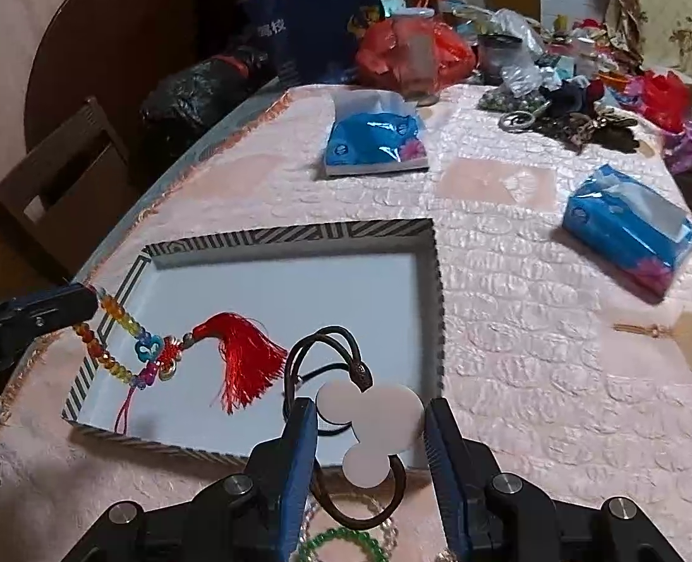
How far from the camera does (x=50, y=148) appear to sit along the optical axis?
68.4 centimetres

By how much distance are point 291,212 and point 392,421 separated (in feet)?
1.243

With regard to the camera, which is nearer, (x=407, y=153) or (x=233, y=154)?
(x=407, y=153)

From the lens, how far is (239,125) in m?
0.717

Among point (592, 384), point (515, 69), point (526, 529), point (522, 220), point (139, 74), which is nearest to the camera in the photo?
point (526, 529)

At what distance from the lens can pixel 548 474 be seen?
21.3 centimetres

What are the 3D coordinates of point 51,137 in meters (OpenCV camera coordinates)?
(-0.696, -0.353, 0.681)

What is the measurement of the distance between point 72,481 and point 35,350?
0.231m

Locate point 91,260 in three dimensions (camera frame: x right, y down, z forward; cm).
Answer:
(-38.9, -3.9, 50.6)

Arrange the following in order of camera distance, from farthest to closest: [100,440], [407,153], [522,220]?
1. [407,153]
2. [522,220]
3. [100,440]

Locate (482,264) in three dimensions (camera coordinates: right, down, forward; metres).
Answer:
(0.129, -0.016, 0.353)

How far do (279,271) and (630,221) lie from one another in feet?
1.148

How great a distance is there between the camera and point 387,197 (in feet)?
1.475

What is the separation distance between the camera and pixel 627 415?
22.4 cm

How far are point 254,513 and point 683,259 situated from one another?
1.308 ft

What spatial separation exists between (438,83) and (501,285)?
48.1 centimetres

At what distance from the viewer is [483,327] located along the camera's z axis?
30.6 centimetres

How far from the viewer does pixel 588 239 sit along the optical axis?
1.096 feet

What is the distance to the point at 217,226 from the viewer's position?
0.478 meters

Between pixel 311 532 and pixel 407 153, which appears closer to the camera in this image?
pixel 311 532

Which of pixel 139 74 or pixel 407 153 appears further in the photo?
pixel 139 74

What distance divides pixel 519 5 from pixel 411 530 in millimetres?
2812

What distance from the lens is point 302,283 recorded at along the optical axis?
37.3cm
